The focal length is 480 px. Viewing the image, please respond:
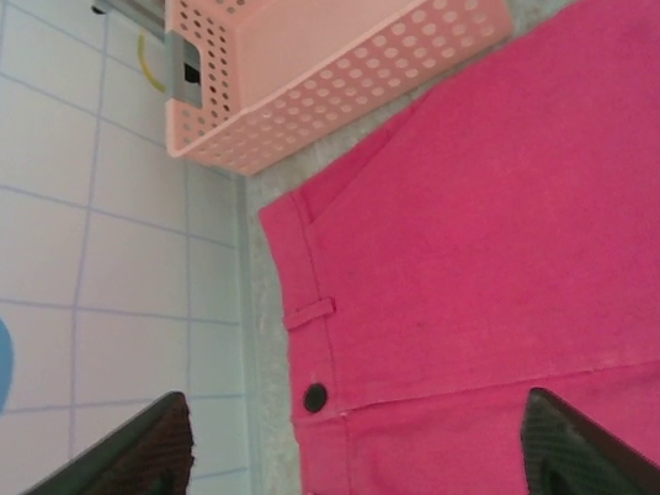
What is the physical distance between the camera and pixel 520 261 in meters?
0.300

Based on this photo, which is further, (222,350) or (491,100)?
(222,350)

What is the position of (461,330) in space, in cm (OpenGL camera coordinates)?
(8.6, -5.5, -31.4)

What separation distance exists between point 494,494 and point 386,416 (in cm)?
8.4

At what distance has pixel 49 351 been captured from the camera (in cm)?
34.9

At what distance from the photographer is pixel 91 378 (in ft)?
1.200

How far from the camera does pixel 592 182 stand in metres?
0.283

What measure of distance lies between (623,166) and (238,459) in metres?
0.391

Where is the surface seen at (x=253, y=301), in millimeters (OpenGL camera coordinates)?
(-69, -48, -439)

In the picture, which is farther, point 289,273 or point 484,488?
point 289,273

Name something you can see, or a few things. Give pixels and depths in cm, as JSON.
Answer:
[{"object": "dark button", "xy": [314, 398], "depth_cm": 36.3}]

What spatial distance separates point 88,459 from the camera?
0.222 feet

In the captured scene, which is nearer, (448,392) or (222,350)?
(448,392)

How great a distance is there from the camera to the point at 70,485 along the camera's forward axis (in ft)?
0.201

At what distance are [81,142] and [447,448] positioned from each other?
380mm

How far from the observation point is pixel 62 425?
340 mm

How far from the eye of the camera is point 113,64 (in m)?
0.474
